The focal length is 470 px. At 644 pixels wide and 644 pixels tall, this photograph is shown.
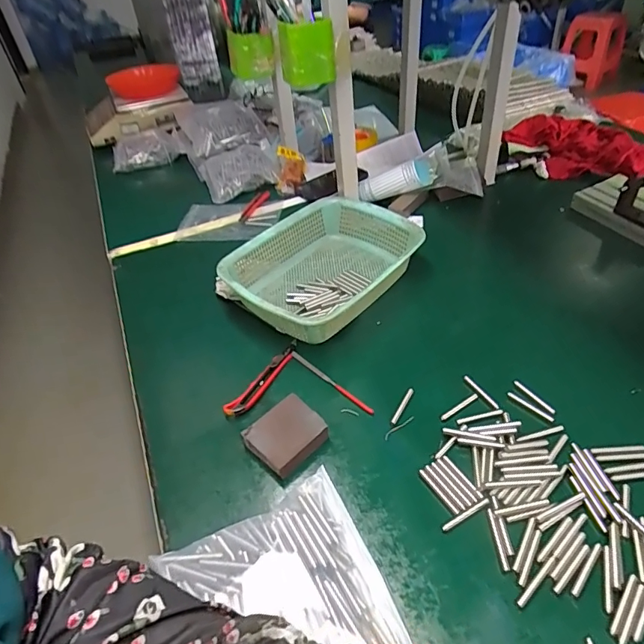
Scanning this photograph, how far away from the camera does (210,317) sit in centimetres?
77.5

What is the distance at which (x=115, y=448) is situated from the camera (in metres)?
1.929

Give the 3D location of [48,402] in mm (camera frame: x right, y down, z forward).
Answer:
(-1140, 334, 1984)

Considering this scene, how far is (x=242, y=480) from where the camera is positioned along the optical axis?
541mm

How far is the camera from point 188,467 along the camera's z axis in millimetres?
560

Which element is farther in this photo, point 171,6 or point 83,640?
point 171,6

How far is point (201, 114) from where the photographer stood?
3.963 feet

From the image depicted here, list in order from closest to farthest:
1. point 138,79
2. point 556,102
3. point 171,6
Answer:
point 556,102
point 138,79
point 171,6

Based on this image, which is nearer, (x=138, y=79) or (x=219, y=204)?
(x=219, y=204)

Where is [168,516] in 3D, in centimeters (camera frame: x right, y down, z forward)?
(-16.4, 20.8, 51.3)

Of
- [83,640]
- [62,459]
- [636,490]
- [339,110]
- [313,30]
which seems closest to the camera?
[83,640]

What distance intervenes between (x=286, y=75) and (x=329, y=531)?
645 millimetres

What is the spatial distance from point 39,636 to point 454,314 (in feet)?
2.060

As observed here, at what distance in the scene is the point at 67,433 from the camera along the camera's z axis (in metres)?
1.873

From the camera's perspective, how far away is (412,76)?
115.6 centimetres

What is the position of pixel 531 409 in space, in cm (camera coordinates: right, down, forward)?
(25.5, 10.7, 57.4)

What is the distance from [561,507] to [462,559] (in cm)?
11.8

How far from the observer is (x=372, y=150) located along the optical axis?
1165 millimetres

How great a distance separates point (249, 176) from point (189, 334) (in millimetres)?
463

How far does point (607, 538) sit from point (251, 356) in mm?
465

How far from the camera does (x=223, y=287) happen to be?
0.779 m

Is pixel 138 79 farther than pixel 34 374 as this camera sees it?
No

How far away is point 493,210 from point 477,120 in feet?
0.884
